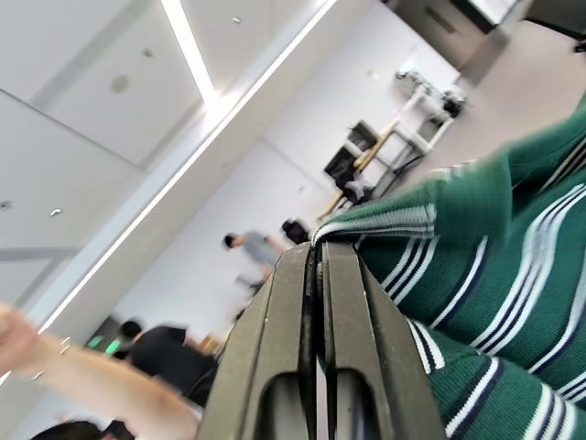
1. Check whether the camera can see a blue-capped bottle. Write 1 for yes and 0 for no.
0
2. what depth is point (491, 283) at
9.8 centimetres
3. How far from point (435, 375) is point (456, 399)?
0.9 centimetres
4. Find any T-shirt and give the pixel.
(493, 276)
